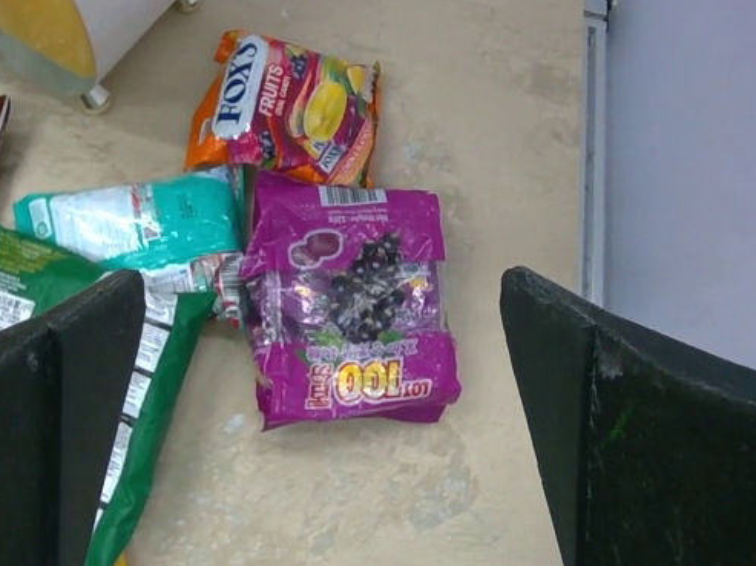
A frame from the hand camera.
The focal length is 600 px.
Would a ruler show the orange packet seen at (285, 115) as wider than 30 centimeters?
nope

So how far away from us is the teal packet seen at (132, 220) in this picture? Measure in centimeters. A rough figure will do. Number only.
43

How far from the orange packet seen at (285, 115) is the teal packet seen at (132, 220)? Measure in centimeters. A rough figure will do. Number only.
14

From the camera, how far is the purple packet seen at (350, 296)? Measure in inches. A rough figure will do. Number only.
16

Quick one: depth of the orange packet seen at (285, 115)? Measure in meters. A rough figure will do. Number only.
0.47

